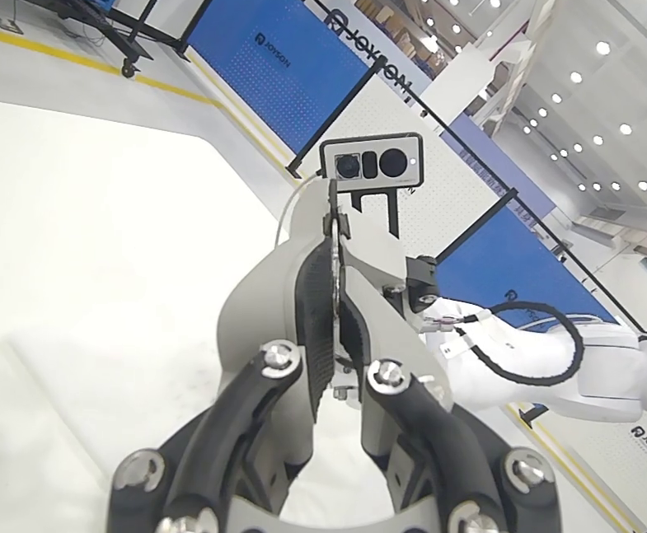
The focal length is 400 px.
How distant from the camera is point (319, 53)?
10.209 feet

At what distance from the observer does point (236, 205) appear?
0.69 m

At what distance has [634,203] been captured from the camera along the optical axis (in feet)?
18.85

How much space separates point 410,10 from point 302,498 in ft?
23.14

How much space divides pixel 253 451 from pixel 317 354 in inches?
1.50

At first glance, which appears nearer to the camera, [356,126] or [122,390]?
[122,390]

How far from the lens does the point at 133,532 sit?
0.07m

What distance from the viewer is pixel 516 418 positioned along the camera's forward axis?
122.94 inches

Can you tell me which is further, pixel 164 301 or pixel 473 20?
pixel 473 20

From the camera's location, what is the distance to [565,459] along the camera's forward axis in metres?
3.08

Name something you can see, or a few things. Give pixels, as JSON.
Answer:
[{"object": "key", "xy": [335, 217]}]

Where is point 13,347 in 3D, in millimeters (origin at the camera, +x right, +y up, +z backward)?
(-223, -58, -283)

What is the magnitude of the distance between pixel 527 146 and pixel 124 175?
6.74 metres

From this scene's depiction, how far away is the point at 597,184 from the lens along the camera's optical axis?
5.85 meters

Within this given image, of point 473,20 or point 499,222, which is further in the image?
point 473,20

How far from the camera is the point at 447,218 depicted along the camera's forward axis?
119.13 inches

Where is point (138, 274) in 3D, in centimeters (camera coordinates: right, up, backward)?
(-19.3, -0.9, -41.7)

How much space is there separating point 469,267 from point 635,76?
3.77m
